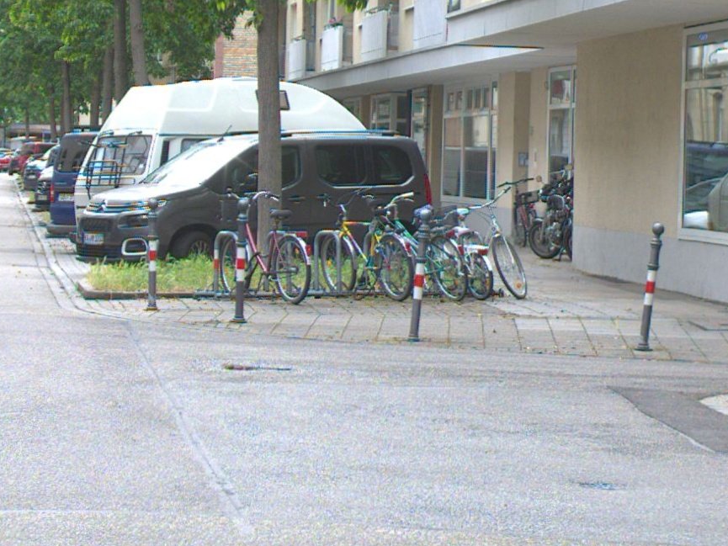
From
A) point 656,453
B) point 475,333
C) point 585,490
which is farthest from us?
point 475,333

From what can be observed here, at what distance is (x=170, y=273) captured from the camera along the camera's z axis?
2973cm

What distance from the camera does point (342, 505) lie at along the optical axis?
12.0m

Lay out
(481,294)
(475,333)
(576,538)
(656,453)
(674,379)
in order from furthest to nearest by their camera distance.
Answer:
(481,294)
(475,333)
(674,379)
(656,453)
(576,538)

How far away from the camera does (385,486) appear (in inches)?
503

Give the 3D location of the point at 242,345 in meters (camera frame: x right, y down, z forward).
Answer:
(-0.92, 0.54, 21.75)

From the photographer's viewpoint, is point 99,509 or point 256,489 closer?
point 99,509

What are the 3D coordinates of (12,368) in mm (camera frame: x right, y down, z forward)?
(-2206, 599, 18063)

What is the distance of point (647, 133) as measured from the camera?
3488 centimetres

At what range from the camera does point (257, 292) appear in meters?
28.7

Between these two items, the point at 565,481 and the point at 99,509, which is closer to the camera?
the point at 99,509

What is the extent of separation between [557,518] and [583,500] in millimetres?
605

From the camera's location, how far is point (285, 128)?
31.8 metres

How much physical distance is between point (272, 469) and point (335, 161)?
847 inches

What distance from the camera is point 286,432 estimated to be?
14834mm

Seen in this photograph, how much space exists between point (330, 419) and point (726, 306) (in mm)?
13092

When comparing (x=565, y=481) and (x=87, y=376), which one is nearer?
(x=565, y=481)

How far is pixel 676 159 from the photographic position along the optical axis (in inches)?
1310

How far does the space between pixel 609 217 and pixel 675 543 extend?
25.9 meters

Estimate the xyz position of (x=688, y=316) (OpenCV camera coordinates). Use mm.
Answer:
(3017, 403, 27001)

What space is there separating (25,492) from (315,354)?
8.70 meters

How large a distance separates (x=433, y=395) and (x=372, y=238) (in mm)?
12080

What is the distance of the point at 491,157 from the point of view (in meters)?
54.9
